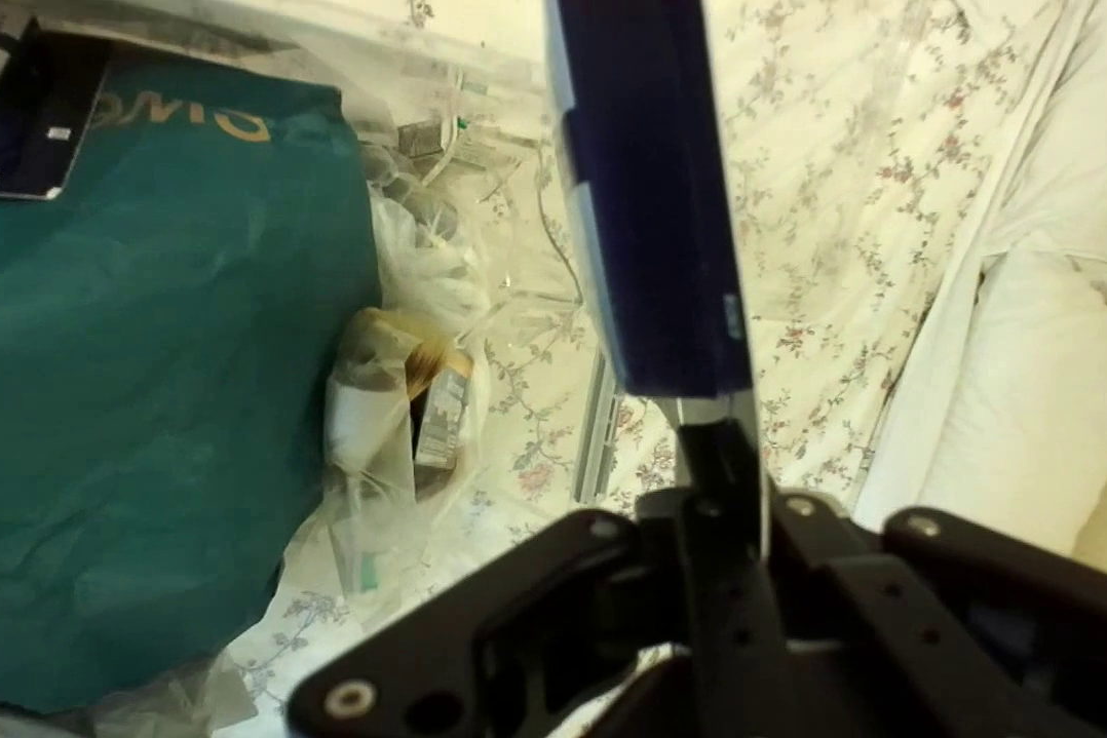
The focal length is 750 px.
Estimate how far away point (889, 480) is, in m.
1.102
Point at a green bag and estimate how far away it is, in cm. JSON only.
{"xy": [139, 303], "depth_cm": 28.6}
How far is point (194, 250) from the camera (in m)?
0.299
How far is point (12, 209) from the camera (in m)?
0.276
